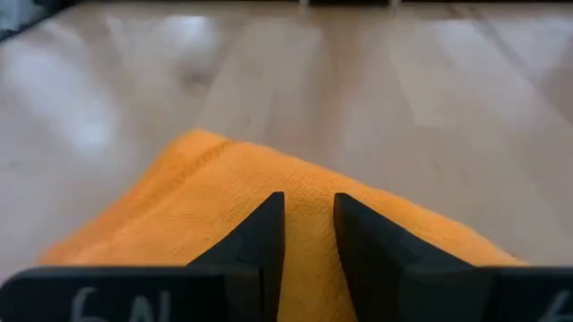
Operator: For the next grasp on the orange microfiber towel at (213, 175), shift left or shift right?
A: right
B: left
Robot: B
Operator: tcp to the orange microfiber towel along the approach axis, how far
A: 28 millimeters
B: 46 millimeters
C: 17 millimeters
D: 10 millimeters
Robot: A
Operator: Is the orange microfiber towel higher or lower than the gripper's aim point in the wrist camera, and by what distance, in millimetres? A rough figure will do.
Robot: Up: 2 millimeters.
